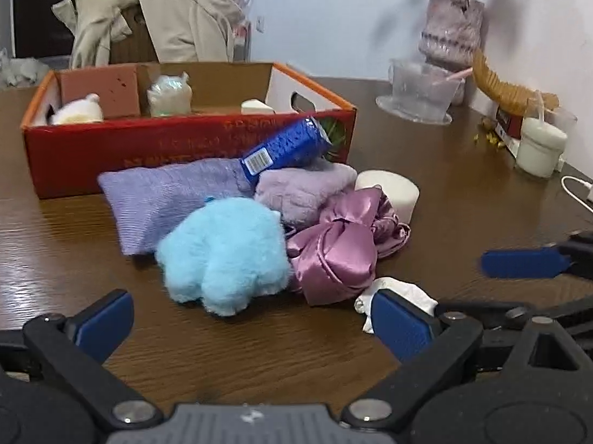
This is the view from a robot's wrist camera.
### is the light blue plush seen at (224,257) over 0.15 m wide
Yes or no?
no

### depth from camera for the box seen at (67,157)
(Unit: meters)
It's 0.325 m away.

### Compare the depth of the light blue plush seen at (224,257) and the lilac woven pouch seen at (152,201); which is closer to the camera?
The light blue plush sits closer.

